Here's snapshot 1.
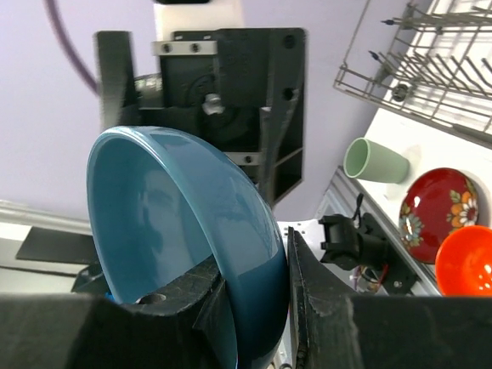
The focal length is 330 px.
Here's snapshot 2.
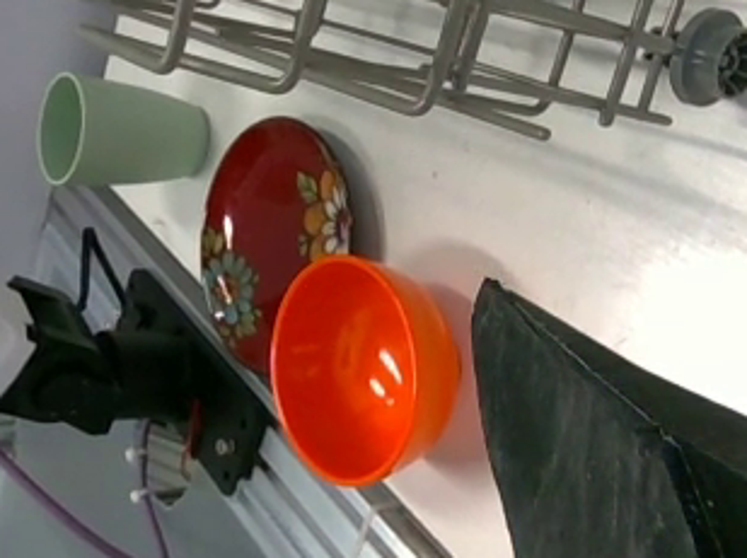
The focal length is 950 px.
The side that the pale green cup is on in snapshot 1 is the right.
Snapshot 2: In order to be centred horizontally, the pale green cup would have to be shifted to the right.
